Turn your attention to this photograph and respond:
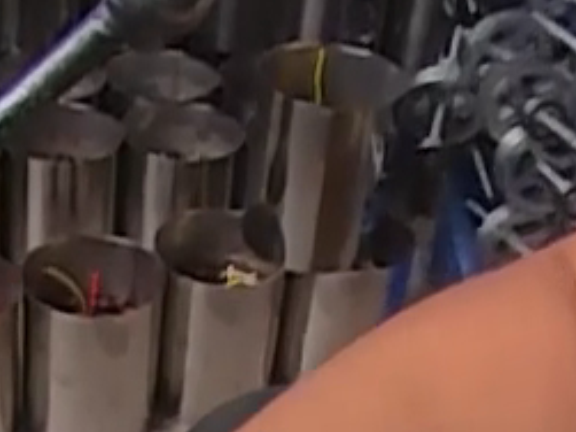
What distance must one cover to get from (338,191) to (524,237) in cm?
16.7

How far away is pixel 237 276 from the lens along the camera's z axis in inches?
48.59

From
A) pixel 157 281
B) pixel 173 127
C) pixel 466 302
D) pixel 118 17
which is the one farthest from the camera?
pixel 173 127

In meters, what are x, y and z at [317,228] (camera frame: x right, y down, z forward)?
(0.027, 0.012, 1.221)

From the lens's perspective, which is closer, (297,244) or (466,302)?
(466,302)

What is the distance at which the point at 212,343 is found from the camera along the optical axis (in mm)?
1159

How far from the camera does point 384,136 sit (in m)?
1.193

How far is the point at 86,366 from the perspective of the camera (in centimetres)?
111.6

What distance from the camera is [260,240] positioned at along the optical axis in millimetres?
1233

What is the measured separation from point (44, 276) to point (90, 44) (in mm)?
813

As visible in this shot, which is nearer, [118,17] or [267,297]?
[118,17]

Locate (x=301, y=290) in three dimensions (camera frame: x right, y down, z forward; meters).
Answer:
(0.012, 0.065, 1.158)

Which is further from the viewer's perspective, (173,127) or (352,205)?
(173,127)

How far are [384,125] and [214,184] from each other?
0.699 ft

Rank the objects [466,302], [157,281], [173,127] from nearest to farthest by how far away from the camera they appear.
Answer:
1. [466,302]
2. [157,281]
3. [173,127]

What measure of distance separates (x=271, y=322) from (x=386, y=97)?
21.9 centimetres

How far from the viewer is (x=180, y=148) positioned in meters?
1.455

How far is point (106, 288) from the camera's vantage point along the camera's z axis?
1.154 meters

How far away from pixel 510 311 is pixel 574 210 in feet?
2.248

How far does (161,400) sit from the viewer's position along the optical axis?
1188mm

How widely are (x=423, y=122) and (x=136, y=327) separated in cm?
33.2

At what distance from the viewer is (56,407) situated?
113.1 centimetres

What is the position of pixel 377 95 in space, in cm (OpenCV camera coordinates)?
(7.5, -10.2, 113.7)
